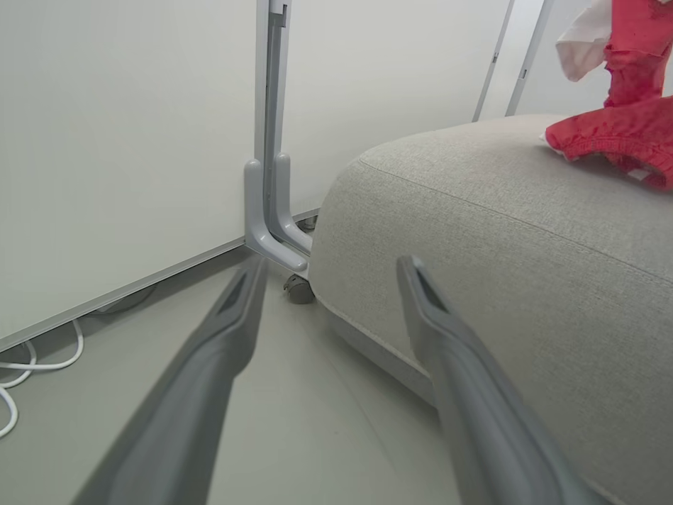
[request] Okay, point column 352, row 298 versus point column 206, row 171: which one's closer to the camera? Tell me briefly.
[reply] Point column 352, row 298, it seems.
[request] Distance of the grey partition post at pixel column 271, row 137 from the lens? Tell me briefly.
[reply] 67.8cm or so.
[request] Distance of point column 210, row 181 from the lens? Tell me briefly.
[reply] Around 60.9cm.
[request] Could you estimate how far point column 113, row 28 is from the camera? Tell me briefly.
[reply] 39.8cm from the camera.
